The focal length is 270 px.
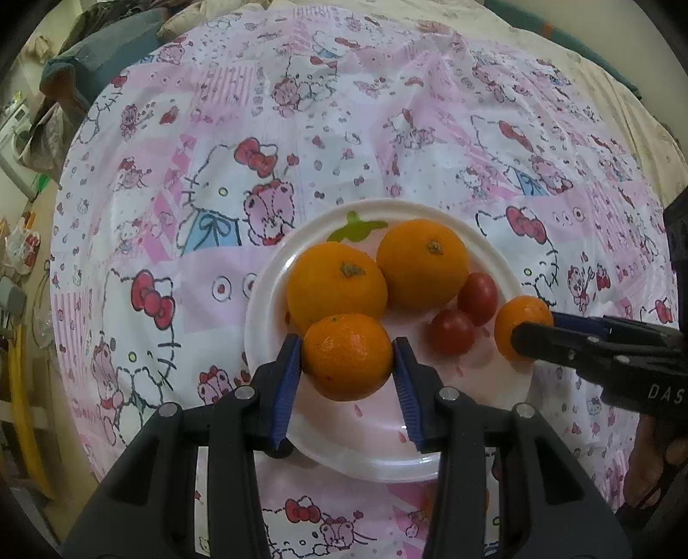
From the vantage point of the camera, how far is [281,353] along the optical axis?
0.10 meters

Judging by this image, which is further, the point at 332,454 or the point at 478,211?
the point at 478,211

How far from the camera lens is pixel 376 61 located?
296mm

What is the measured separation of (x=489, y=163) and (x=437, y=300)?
0.616 ft

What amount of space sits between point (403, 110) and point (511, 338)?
0.25 m

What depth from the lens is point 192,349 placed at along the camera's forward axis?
15.1 cm

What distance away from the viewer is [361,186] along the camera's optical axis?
0.21m

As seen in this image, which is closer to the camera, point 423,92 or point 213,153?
point 213,153

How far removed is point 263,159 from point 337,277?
15.5cm

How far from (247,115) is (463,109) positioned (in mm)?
279

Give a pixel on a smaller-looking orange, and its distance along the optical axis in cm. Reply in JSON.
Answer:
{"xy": [514, 320], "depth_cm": 13.0}

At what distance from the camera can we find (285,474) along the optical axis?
0.434 feet

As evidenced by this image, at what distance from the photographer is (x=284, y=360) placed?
0.301 ft

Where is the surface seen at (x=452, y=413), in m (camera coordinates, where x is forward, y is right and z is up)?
(0.065, 0.031, -0.039)

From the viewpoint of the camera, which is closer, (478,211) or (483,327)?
(483,327)

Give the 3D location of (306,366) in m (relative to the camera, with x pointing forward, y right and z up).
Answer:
(0.104, -0.016, -0.037)

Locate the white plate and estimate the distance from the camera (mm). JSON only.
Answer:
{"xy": [366, 460], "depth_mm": 122}

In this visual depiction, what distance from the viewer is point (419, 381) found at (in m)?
0.08

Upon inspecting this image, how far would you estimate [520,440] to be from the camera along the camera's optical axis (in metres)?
0.05
